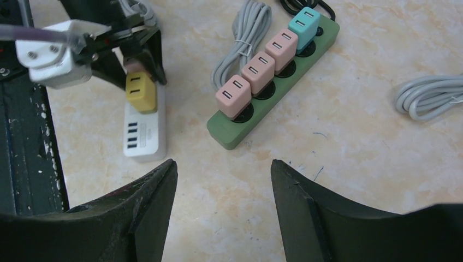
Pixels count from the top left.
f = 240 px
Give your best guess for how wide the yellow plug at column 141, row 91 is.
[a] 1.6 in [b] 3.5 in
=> [a] 1.6 in
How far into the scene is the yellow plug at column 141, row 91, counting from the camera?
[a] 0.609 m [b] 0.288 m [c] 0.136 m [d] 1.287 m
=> [b] 0.288 m
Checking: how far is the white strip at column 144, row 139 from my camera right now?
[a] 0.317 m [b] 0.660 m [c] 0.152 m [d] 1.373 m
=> [a] 0.317 m
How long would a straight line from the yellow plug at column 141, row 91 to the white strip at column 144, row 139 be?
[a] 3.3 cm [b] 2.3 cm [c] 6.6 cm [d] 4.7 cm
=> [c] 6.6 cm
